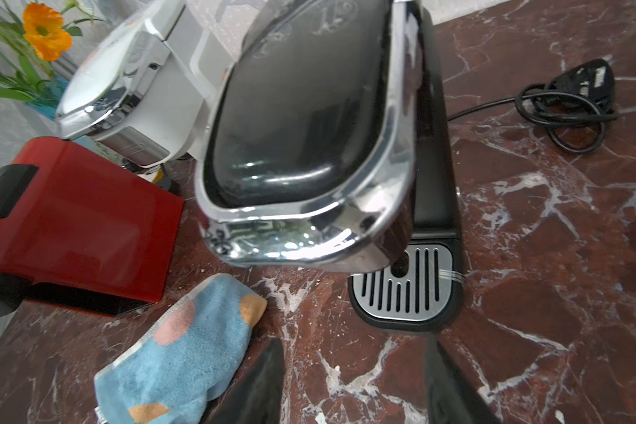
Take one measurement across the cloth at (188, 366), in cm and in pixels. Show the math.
True size ≈ 9.7 cm
Edges: (152, 326), (215, 397)
Size in the image = √((215 - 152)² + (397 - 326)²) = 95 px
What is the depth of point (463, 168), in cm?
32.9
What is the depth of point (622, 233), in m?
0.241
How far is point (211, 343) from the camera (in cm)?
26.8
